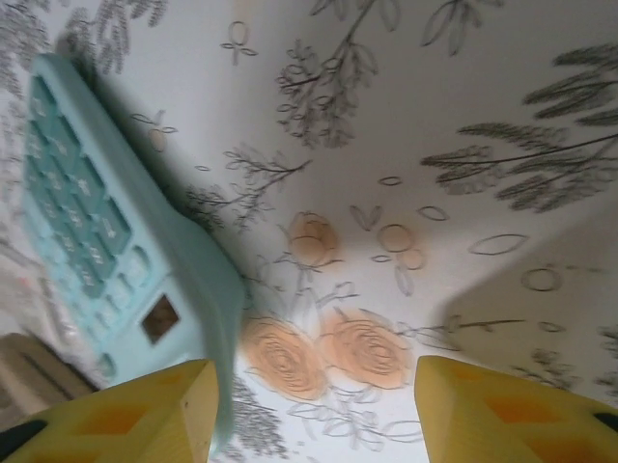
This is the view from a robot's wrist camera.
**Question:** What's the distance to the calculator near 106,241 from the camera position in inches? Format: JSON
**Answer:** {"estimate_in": 5.2}

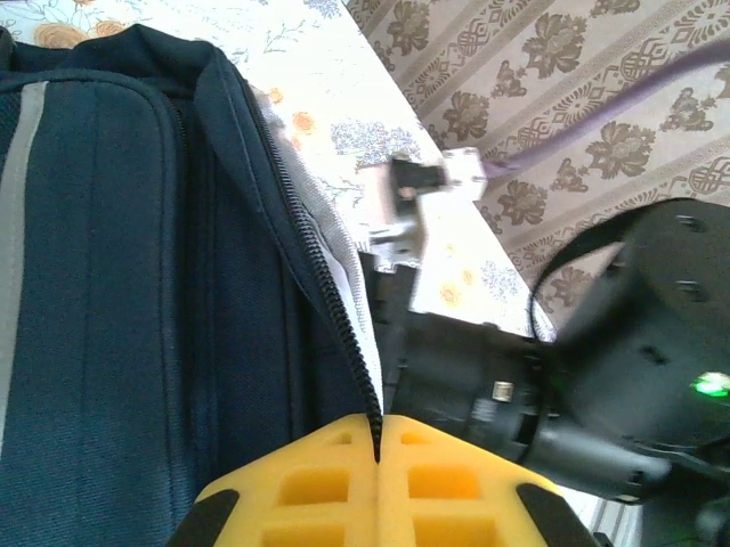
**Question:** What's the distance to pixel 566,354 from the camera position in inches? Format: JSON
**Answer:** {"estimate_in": 5.7}

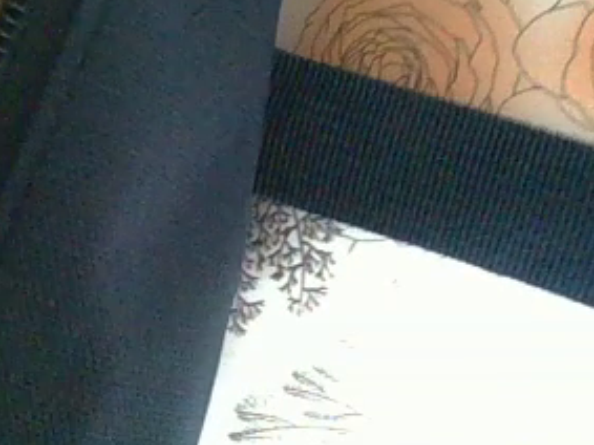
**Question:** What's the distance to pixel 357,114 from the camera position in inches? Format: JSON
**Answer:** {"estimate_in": 5.6}

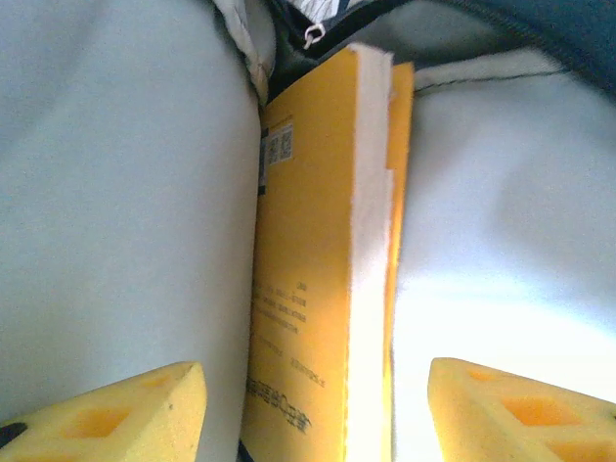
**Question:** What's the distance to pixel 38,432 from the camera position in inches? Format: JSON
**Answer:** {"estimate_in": 2.4}

